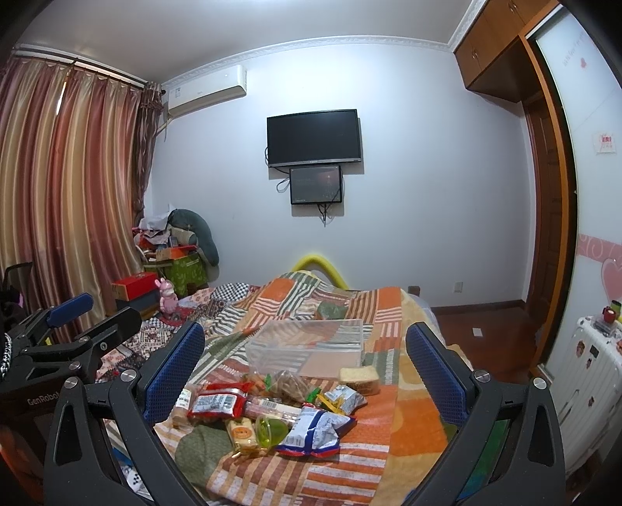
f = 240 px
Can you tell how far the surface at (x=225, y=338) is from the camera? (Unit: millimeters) about 629 millimeters
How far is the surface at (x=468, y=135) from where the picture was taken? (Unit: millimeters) about 1475 millimeters
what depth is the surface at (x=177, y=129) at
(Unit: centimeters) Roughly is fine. about 194 centimeters
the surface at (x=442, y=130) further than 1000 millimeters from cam yes
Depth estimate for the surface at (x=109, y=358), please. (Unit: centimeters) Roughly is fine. about 72 centimeters
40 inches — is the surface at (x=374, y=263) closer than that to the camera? no
